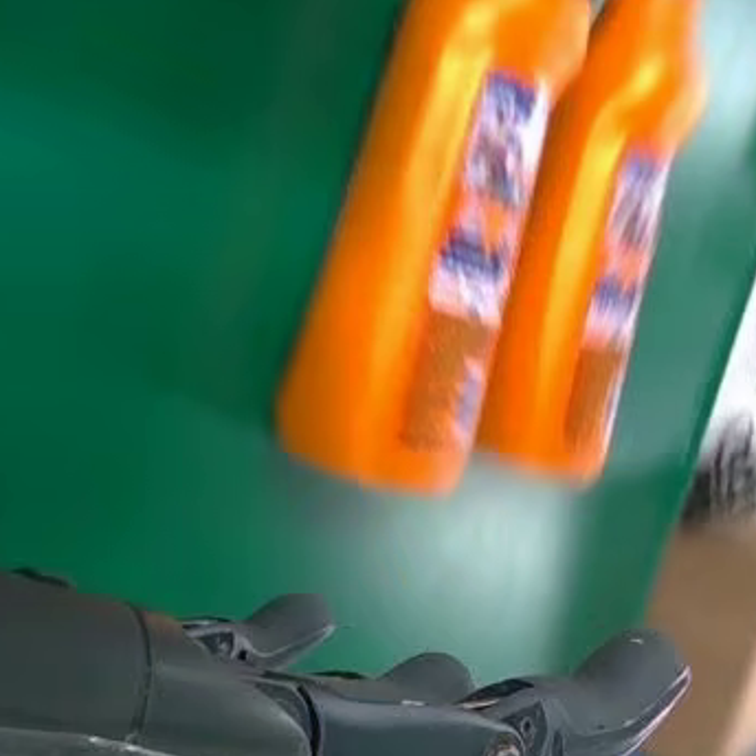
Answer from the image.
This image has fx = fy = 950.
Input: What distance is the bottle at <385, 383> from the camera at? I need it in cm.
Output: The bottle at <385, 383> has a depth from the camera of 40.3 cm.
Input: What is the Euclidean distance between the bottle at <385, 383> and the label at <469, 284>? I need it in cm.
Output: The bottle at <385, 383> and the label at <469, 284> sit about 5.5 cm from each other.
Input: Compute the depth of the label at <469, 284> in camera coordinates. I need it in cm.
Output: Relative to the camera, the label at <469, 284> sits at a depth of 40.5 cm.
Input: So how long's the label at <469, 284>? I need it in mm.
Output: Physically, the label at <469, 284> is about 161 mm in length.
